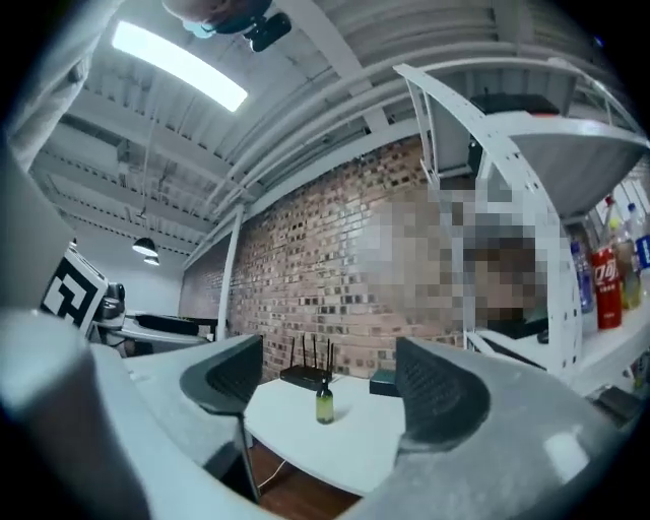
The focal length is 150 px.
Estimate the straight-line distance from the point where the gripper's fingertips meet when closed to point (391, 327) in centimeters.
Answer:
76.0

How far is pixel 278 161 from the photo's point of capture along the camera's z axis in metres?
1.38

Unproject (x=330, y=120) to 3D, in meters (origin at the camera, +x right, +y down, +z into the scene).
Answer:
(0.046, -1.253, 1.088)

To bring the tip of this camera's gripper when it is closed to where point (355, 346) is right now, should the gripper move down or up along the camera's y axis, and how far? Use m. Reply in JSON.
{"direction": "down", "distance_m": 0.431}

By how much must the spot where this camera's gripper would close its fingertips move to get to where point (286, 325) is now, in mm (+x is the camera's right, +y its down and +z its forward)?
(-291, 449, 1010)

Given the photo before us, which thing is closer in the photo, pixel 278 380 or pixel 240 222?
pixel 278 380

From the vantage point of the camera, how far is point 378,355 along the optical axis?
0.71 meters

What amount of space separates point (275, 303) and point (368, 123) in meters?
1.78

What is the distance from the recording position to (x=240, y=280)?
1727mm

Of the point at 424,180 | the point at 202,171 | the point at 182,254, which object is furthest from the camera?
the point at 182,254

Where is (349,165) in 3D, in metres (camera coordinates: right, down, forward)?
(0.211, -0.826, 1.192)

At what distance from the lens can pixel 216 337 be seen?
143.6cm

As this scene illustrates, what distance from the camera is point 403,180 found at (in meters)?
0.88

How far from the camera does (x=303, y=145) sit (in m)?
1.23

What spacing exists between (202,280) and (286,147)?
10.369ft

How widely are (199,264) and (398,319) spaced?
4.49m

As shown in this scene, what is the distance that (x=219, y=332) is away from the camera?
4.676ft

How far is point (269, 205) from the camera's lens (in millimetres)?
1784

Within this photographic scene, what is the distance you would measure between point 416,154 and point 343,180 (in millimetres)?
593

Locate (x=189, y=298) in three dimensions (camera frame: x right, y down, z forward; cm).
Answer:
(-376.3, 103.7, 336.8)

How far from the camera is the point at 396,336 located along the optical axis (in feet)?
2.26

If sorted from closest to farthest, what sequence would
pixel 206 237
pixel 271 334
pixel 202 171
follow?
pixel 271 334 → pixel 202 171 → pixel 206 237

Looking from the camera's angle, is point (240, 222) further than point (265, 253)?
Yes

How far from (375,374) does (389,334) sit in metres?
0.21

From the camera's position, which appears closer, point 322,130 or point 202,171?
point 322,130

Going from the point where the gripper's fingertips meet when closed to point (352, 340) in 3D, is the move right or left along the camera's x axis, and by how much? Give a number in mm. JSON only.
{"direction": "right", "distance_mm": 163}

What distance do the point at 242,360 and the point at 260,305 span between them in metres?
1.48
